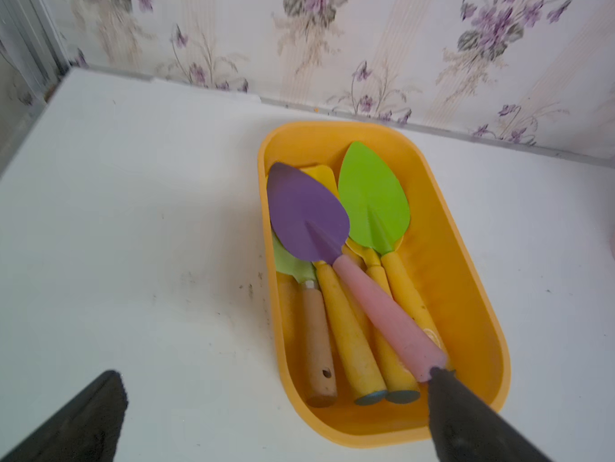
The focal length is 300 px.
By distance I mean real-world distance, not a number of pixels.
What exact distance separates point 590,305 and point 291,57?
42.4cm

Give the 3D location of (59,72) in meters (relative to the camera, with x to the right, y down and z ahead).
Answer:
(-0.332, -0.198, 0.367)

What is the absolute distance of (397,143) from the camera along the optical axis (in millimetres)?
311

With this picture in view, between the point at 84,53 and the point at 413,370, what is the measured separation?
49.7 cm

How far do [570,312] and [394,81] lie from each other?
1.025ft

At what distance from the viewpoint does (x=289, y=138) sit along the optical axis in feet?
0.963

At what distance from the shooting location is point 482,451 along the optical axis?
7.6 cm

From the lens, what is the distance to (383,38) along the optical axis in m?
0.361

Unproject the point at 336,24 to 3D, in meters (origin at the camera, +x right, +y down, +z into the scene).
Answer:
(0.033, -0.227, 0.347)

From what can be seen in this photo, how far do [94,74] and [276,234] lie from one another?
312mm

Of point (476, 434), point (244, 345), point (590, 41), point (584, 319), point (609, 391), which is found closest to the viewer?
point (476, 434)

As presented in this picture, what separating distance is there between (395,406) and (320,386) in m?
0.059

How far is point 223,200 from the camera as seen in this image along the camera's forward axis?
309 mm

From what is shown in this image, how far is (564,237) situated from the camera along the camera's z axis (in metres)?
0.388

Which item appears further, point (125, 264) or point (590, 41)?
point (590, 41)

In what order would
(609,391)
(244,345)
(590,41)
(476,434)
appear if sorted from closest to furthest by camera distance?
(476,434) → (244,345) → (609,391) → (590,41)

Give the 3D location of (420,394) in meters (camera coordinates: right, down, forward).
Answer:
(0.080, 0.109, 0.231)

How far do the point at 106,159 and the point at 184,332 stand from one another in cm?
19.5

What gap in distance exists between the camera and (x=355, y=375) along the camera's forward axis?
22.4 cm

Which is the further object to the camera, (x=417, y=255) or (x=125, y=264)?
(x=417, y=255)

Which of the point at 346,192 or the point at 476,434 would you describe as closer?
the point at 476,434

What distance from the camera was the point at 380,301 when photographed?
9.48 inches

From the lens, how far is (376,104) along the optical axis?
0.432 m
